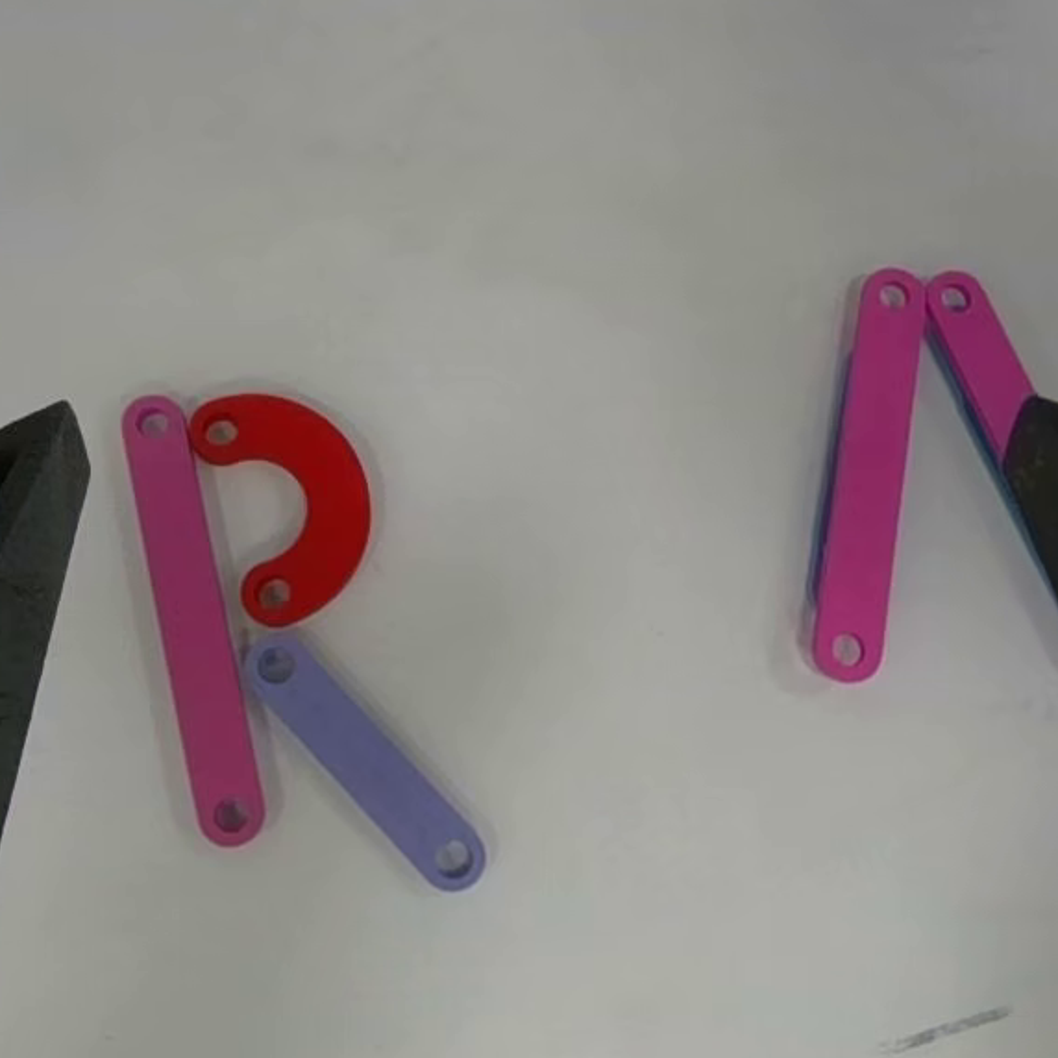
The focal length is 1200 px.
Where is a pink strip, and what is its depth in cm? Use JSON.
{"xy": [174, 531], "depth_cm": 34.1}
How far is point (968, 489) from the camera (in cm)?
37.1
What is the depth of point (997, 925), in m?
0.333
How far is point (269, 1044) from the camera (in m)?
0.311
